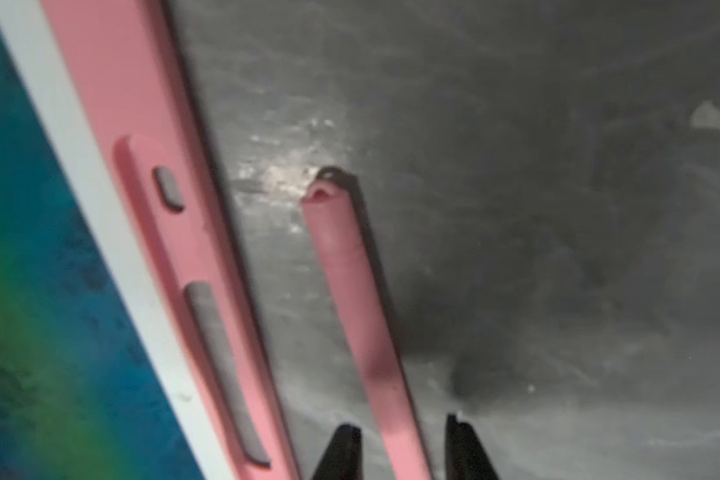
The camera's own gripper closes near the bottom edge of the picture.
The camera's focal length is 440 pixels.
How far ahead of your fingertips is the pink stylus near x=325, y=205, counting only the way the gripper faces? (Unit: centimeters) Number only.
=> 0.7
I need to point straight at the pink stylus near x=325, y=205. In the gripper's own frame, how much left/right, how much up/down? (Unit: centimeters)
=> left 1.0, up 5.2
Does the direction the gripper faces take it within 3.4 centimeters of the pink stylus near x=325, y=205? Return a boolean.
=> false
